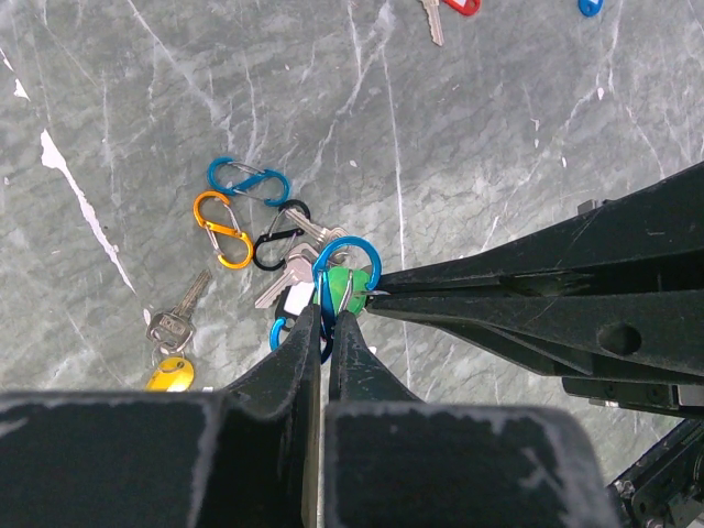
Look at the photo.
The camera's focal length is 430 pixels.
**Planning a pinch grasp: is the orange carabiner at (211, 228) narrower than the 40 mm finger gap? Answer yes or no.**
Yes.

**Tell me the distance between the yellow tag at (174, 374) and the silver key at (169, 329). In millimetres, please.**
27 mm.

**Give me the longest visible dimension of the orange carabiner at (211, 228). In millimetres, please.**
51 mm.

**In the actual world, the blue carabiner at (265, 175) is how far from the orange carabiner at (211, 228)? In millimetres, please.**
47 mm.

